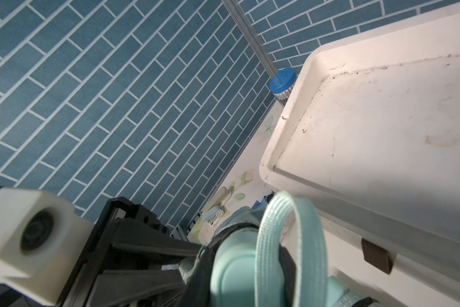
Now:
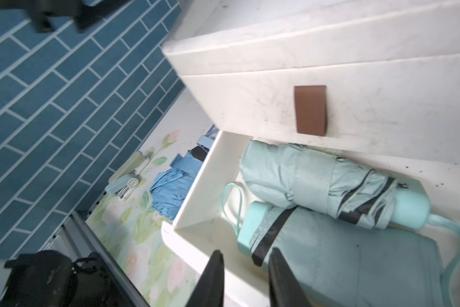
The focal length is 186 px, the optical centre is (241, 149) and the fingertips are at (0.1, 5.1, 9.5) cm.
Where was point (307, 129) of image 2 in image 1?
[374, 263]
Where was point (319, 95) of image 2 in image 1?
[383, 253]
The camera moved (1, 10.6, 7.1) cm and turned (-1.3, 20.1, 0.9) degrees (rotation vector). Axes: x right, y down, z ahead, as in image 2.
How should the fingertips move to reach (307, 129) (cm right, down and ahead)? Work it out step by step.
In image 1: (374, 263)
Lens distortion: small, but non-square pixels can throw off triangulation
Depth ~ 13.5 cm
Right of the camera = (x - centre x) * depth / focal length = (307 - 241) * 13.5 / 186 = 4.8 cm
Down from the camera = (y - centre y) * depth / focal length = (129 - 149) * 13.5 / 186 = -1.5 cm
Offset = (right, down, depth) - fingertips = (4.8, -1.5, 13.5) - (0.1, 5.1, 9.5) = (4.7, -6.6, 4.0) cm
If I closed now, would that point be between the fingertips? no
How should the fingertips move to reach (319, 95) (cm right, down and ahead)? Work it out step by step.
In image 1: (383, 253)
Lens distortion: small, but non-square pixels can throw off triangulation
Depth ~ 11.4 cm
Right of the camera ~ 4.8 cm
Down from the camera ~ -3.1 cm
Offset = (right, down, depth) - fingertips = (4.8, -3.1, 11.4) - (0.1, 5.1, 9.5) = (4.7, -8.2, 1.9) cm
If I closed now, would that point be between the fingertips? no
